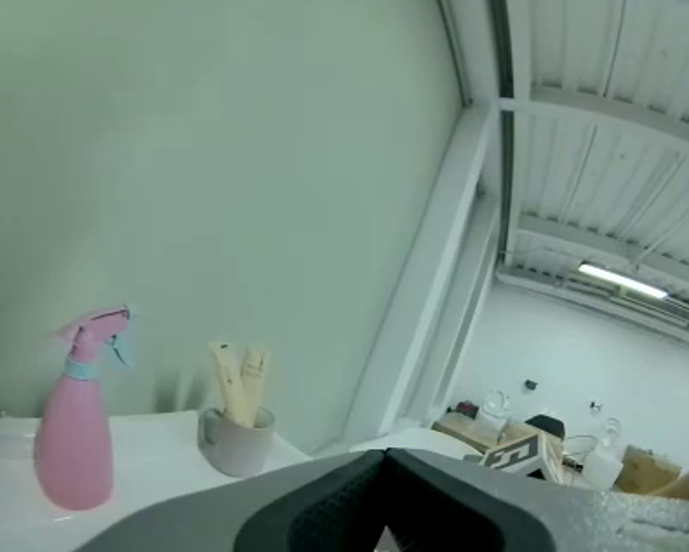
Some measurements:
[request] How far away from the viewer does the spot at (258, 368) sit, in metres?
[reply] 0.43
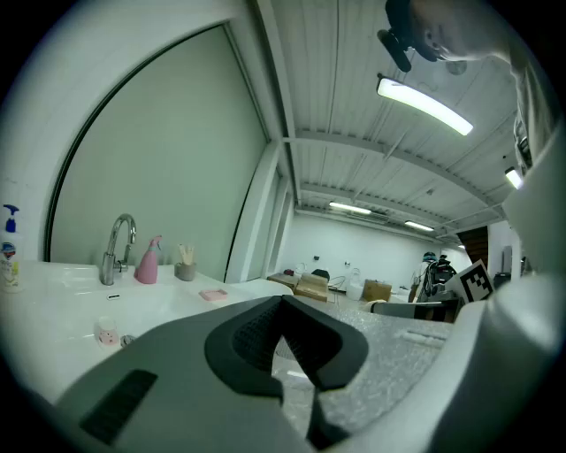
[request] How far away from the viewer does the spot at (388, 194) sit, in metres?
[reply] 3.00
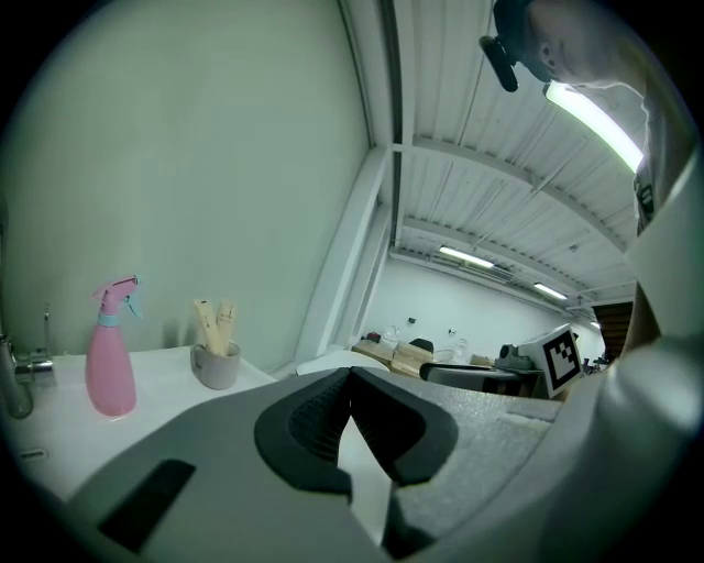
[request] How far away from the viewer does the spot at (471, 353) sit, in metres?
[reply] 3.76
